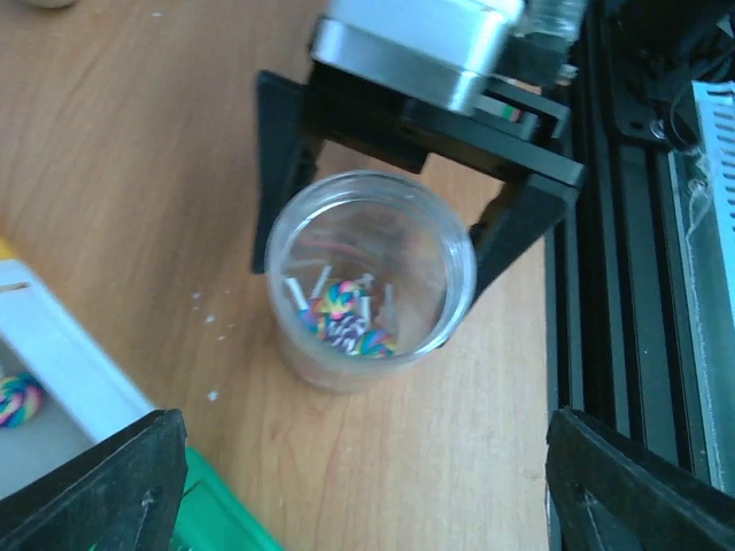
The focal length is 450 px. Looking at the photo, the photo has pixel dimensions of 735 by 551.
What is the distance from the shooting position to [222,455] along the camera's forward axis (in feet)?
0.74

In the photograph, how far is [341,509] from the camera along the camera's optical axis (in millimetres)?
225

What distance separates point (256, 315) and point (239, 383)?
0.04 m

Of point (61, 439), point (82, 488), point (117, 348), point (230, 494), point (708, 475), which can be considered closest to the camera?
point (82, 488)

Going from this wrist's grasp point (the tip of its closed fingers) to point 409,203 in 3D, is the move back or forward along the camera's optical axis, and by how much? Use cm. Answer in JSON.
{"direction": "forward", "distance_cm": 6.0}

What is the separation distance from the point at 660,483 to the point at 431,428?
0.19 m

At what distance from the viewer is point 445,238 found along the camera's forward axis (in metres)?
0.15

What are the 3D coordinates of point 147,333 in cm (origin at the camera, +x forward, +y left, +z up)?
(23.9, 11.5, -3.0)

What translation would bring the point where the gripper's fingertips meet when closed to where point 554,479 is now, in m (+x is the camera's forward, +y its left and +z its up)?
(-0.005, -0.038, -0.007)

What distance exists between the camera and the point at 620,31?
34.7 centimetres

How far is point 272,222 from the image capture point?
17.4 centimetres

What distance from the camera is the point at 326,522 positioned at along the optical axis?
22.3 cm

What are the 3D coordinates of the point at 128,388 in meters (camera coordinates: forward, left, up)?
(0.198, 0.104, -0.049)

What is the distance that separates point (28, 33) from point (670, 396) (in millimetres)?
464

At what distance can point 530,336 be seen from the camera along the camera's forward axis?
0.888 ft

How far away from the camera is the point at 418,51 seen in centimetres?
10.4

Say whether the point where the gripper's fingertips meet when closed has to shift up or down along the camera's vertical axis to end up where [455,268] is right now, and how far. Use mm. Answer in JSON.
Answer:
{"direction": "up", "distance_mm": 38}

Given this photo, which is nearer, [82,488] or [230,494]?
[82,488]

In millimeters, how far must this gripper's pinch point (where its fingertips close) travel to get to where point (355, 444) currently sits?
151

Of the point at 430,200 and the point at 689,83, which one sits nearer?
the point at 430,200

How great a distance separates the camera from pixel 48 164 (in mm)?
260

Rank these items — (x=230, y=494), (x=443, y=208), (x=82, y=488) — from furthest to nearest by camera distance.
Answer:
1. (x=230, y=494)
2. (x=443, y=208)
3. (x=82, y=488)

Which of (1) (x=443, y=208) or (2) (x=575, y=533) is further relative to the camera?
(1) (x=443, y=208)

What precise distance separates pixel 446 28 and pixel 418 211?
0.06m

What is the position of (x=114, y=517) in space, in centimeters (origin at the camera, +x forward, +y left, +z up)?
(7.0, 3.9, -3.8)

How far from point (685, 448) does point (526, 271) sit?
0.453 ft

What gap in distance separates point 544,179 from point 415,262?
0.06m
